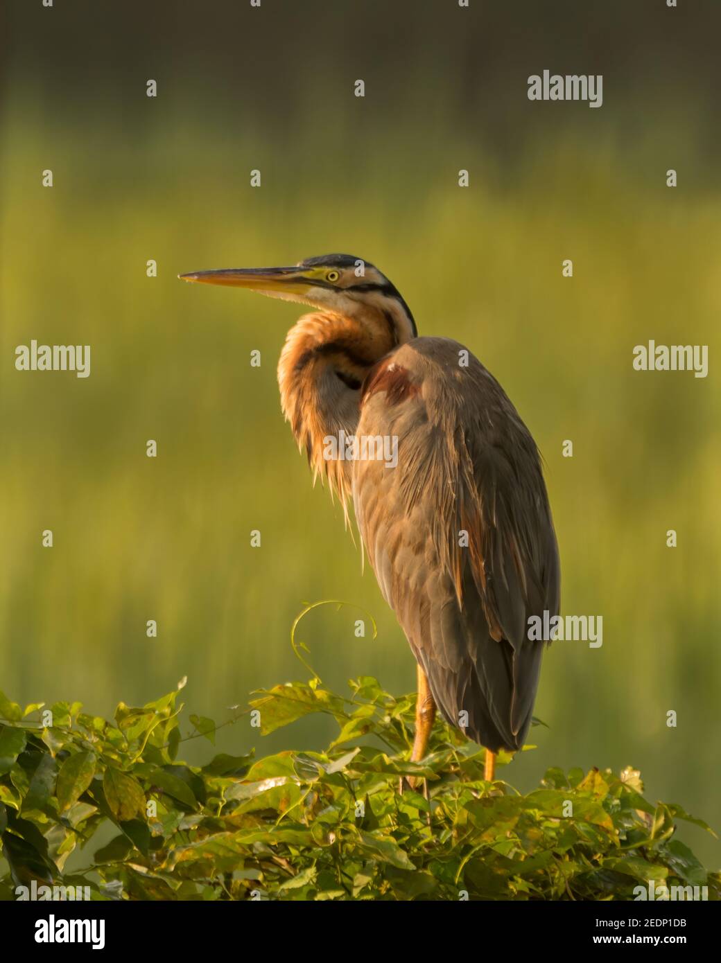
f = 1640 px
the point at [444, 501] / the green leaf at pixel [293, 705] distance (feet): 1.1
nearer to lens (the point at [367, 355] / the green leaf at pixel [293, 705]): green leaf at pixel [293, 705]
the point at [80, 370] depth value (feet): 7.2
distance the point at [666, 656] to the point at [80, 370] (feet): 2.8
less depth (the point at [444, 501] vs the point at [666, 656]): point at [444, 501]
